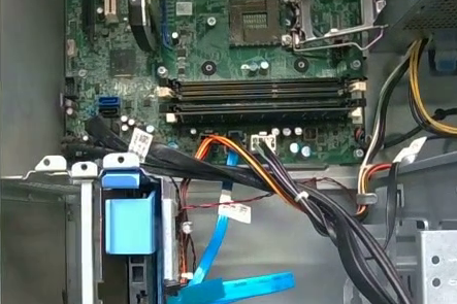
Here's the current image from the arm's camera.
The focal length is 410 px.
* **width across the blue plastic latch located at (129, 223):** 0.023m
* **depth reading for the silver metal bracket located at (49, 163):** 0.199m
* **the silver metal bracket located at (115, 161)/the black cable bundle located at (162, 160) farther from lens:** The black cable bundle
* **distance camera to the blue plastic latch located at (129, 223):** 0.193m
